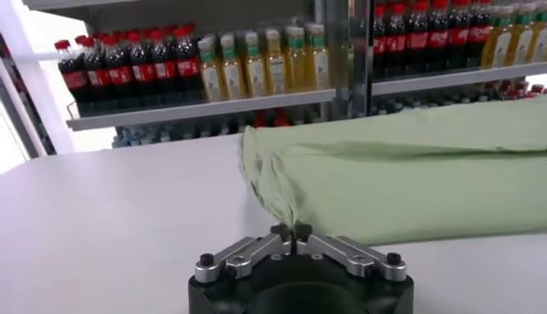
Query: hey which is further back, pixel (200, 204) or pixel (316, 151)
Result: Pixel (316, 151)
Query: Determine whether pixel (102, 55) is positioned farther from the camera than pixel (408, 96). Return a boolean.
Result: False
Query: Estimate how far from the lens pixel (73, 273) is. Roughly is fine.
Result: 9 inches
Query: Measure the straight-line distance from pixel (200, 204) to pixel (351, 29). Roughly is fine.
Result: 28 inches
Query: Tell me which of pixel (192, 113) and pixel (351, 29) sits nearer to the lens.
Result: Pixel (351, 29)
